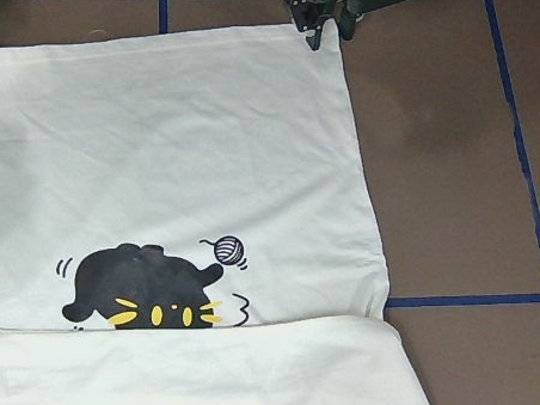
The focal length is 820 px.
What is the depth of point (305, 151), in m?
0.913
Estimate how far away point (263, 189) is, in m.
0.892
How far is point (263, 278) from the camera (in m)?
0.850
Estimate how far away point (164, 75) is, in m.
0.945
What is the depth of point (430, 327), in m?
0.841
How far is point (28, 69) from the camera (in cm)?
93.3
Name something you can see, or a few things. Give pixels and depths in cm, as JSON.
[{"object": "cream long sleeve cat shirt", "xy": [176, 384], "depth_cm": 79.9}]
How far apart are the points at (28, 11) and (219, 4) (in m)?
0.228
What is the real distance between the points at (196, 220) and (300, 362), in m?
0.185
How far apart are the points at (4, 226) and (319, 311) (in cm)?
33.8
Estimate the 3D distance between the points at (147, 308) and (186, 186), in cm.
14.2
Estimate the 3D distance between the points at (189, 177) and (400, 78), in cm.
28.2
